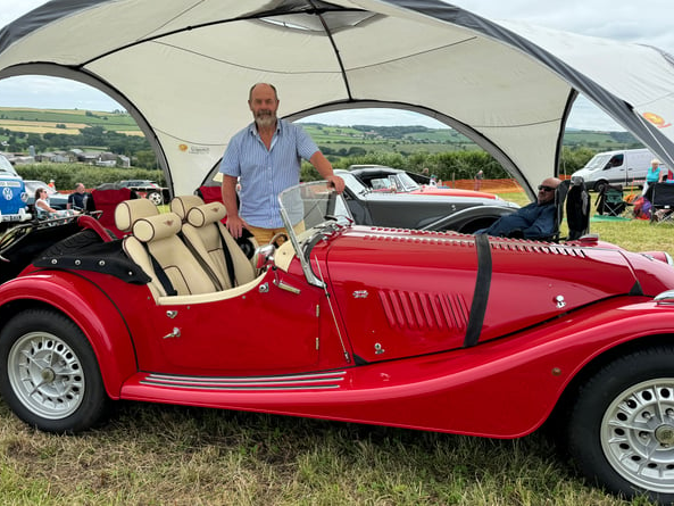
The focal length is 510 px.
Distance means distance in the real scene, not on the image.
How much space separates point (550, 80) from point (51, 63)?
225 inches

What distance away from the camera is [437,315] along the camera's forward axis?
2.72m

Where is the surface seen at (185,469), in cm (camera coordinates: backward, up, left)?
(-281, -119, 84)

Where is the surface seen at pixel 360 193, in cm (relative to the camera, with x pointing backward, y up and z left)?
(-910, 105, -42)

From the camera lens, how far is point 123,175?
39.9 m

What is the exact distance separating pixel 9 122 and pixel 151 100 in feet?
140

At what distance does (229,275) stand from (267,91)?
1395 millimetres

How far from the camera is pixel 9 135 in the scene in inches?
1482

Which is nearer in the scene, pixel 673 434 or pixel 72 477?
pixel 673 434

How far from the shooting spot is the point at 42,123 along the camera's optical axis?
4238 centimetres

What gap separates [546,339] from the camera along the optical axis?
96.3 inches

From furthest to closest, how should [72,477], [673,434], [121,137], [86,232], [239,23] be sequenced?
1. [121,137]
2. [239,23]
3. [86,232]
4. [72,477]
5. [673,434]

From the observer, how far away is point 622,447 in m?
2.45

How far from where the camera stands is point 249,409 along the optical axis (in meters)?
2.75

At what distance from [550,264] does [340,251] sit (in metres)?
1.13

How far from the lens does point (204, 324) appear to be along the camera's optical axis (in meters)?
2.98

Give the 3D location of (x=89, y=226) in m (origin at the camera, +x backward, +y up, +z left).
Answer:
(-4.12, 0.21, 2.02)

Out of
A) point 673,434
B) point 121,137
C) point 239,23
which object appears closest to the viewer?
point 673,434

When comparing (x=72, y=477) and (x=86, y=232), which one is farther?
(x=86, y=232)

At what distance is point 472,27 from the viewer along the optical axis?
11.2 feet

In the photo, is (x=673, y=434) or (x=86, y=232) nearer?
(x=673, y=434)

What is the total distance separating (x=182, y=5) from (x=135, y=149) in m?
5.66

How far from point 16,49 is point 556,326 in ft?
13.7
